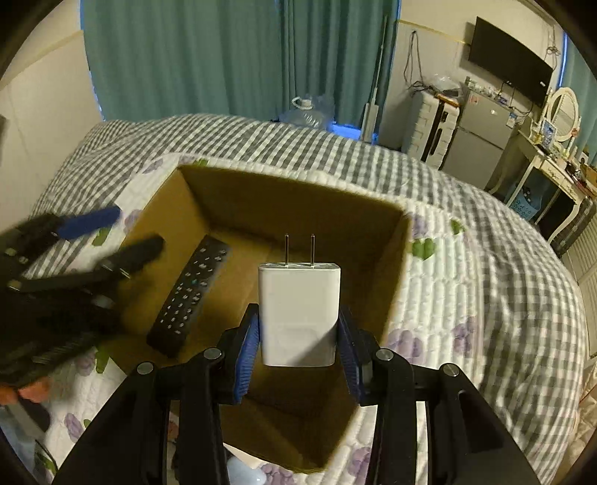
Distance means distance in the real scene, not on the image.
Distance from the spot at (161, 331) to the spot at (138, 194)? Answer in a sentence.
Answer: Measured in 3D, the distance from the spot at (138, 194) to the spot at (161, 331) is 0.231m.
Compared with the spot at (122, 267), is the spot at (161, 331) closer to the camera?
Answer: no
Tell me if the spot at (138, 194) is nearer to the camera than 0.2m.
Answer: no
Would the spot at (205, 80) be more than 0.4m from the camera in this shot?
Answer: yes
What is the depth value of the spot at (161, 134)? Answer in a sentence.
Answer: The spot at (161, 134) has a depth from the camera of 0.399m.
camera to the spot at (208, 90) distance pls
Answer in a sentence.
Answer: The scene depth at the spot at (208, 90) is 1.008m.
the depth at the spot at (152, 321)? Answer in a sentence.
Answer: Seen from the camera, the spot at (152, 321) lies at a depth of 0.217m.
